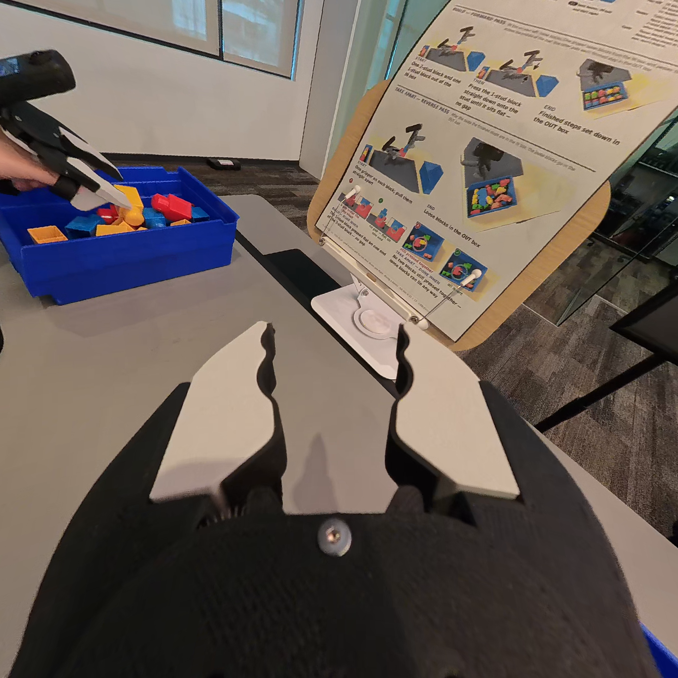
What is the depth value of point (x=483, y=498), in m?
=> 0.06 meters
Depth-wise, which is further back, point (x=398, y=4) or point (x=202, y=66)?
=> point (x=398, y=4)
Of point (x=633, y=303) and point (x=555, y=116), which sits deeper in the scene?
=> point (x=633, y=303)
What is the distance between point (x=555, y=116) and point (x=483, y=498), measured point to point, in m?
=> 0.39 meters
Depth estimate for point (x=330, y=15), please. [m]
=> 2.50 meters
distance point (x=202, y=66) and point (x=398, y=4)
[m]
=> 2.35 meters
